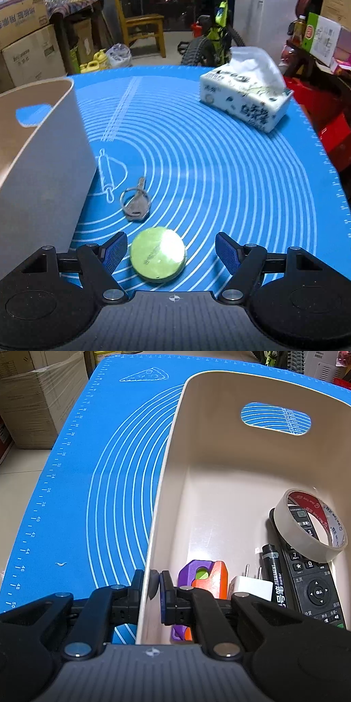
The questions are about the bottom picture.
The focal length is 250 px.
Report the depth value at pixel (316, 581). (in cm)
20.9cm from the camera.
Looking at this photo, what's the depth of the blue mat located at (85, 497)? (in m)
The depth is 0.268m.
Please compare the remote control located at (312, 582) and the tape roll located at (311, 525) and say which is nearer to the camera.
The remote control, by the look of it.
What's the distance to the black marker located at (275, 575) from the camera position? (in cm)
Depth: 21.9cm.
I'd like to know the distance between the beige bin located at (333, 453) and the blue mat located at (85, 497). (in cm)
~28.9cm
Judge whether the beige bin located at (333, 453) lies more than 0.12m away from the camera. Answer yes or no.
Yes
